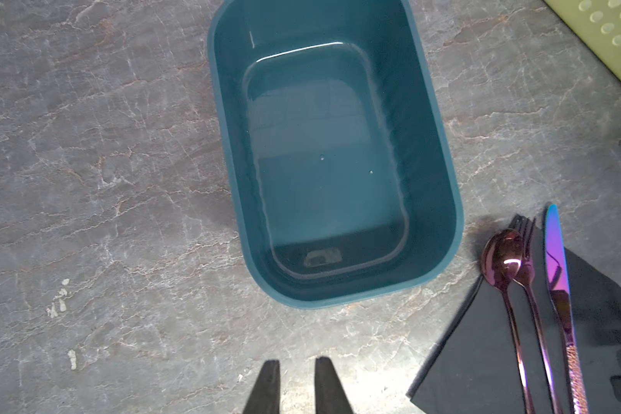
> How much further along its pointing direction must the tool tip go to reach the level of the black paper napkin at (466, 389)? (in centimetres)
8.8 cm.
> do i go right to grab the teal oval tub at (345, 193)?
Yes.
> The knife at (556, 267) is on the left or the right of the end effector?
Right.
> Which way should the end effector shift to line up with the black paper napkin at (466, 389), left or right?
Right.
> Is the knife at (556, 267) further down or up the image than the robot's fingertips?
Up.
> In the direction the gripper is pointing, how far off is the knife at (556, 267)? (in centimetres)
14.2 cm.
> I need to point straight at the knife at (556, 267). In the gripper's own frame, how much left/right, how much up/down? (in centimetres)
Right: 25.5 cm, down: 5.6 cm.
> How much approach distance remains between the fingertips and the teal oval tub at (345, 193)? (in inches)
7.1 in.
